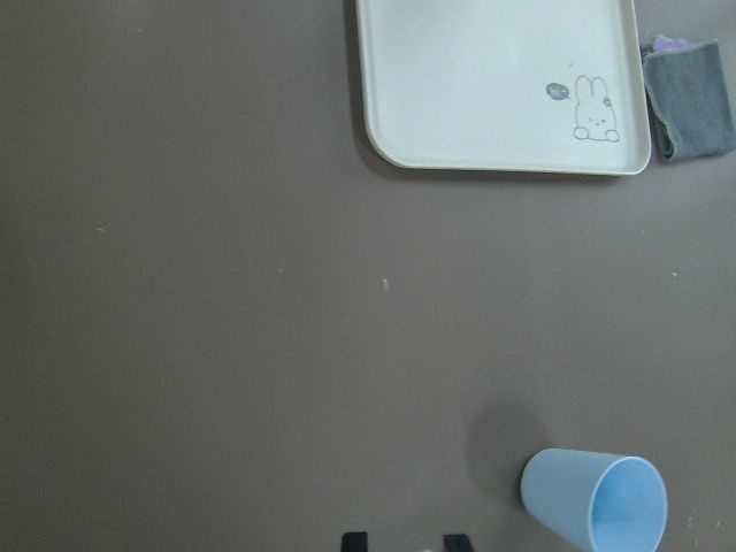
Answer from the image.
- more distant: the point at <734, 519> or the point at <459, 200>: the point at <734, 519>
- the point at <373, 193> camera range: 40.0cm
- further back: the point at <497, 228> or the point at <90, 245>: the point at <497, 228>
